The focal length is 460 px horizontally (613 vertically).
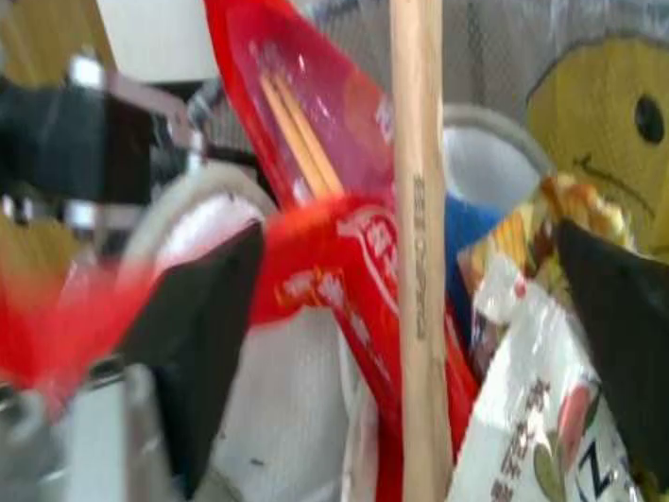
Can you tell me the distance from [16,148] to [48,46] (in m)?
0.68

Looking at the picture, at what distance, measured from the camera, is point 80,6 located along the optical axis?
2.496 feet

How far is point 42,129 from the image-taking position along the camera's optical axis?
0.14m

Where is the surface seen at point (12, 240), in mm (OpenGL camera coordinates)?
(-420, 10, -637)

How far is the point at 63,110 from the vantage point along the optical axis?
0.444 feet

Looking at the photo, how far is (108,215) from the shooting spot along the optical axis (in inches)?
5.71

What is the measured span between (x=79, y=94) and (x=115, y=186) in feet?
0.07

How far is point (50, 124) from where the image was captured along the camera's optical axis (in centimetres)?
13.5

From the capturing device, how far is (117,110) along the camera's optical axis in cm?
14.2

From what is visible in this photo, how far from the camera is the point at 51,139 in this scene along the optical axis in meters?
0.14

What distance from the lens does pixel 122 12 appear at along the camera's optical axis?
1098mm

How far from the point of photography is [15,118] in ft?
0.44

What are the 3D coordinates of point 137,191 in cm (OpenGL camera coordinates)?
(-6.3, 1.5, -15.4)

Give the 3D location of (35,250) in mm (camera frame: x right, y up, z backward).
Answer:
(-414, 1, -674)
